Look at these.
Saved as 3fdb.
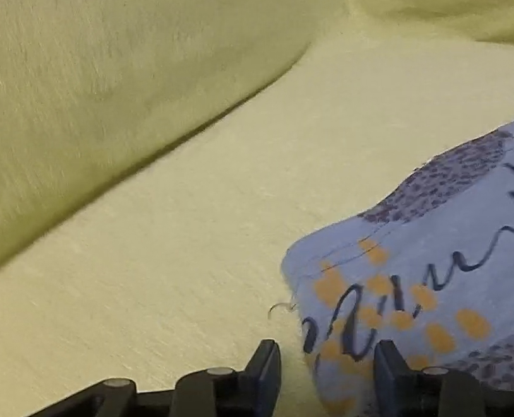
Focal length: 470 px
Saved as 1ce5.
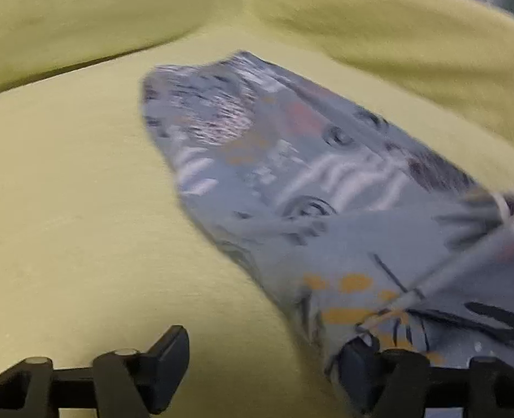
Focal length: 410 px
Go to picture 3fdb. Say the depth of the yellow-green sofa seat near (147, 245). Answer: 12.1 inches
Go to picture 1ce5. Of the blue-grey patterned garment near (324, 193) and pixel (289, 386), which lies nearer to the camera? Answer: pixel (289, 386)
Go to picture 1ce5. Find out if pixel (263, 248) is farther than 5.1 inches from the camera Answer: yes
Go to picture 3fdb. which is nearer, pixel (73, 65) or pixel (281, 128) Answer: pixel (73, 65)
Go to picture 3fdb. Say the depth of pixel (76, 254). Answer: 12.5 inches
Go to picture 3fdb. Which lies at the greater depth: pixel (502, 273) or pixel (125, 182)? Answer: pixel (125, 182)
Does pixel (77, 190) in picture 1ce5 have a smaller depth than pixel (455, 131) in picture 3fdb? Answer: yes
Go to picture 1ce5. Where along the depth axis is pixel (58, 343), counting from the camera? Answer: 6.8 inches
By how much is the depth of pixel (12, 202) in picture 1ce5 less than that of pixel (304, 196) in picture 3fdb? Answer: 2.5 inches
